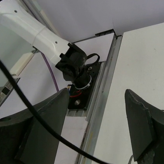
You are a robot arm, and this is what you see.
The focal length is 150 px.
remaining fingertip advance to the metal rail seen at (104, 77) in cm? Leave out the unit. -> 25.0
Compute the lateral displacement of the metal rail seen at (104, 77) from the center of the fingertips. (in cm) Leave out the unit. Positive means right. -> +0.9
